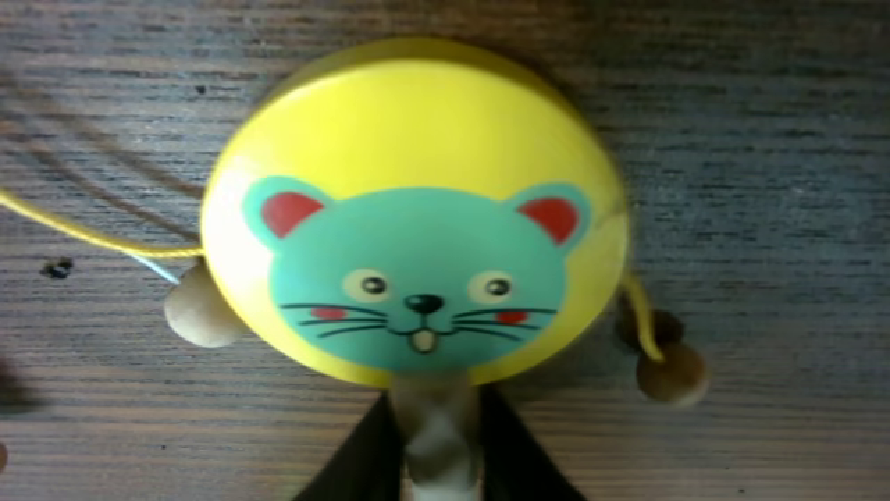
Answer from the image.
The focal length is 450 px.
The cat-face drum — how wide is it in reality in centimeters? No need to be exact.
4

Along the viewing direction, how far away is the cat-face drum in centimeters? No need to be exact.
5

